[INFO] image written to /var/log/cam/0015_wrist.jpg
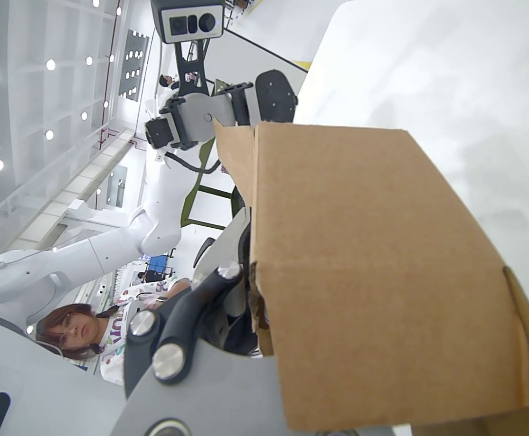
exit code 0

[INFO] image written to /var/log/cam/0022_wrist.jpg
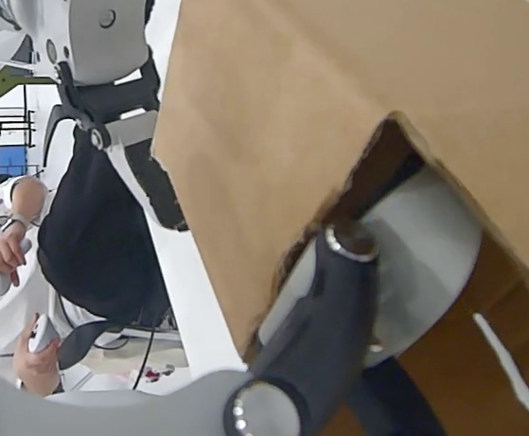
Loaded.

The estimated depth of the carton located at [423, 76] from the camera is 0.09 m.
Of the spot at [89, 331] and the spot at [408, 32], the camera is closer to the spot at [408, 32].
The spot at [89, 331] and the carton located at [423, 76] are 0.89 m apart.
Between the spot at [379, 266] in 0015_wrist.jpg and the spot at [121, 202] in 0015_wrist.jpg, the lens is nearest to the spot at [379, 266] in 0015_wrist.jpg.
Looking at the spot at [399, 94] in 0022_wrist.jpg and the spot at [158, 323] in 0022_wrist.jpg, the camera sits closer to the spot at [399, 94] in 0022_wrist.jpg.
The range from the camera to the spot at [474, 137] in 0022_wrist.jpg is 0.08 m.
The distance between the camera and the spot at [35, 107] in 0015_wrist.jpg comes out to 3.96 m.
